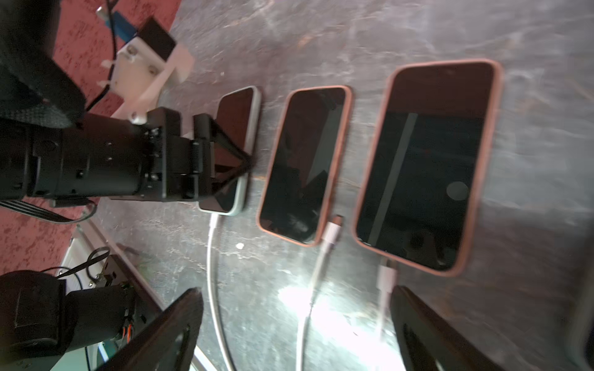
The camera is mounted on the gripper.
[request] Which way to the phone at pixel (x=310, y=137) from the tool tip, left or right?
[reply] Going by the photo, right.
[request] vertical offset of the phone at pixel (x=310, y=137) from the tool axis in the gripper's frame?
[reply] You'd move 30mm up.
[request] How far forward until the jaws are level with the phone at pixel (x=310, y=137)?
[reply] Estimated 151mm.
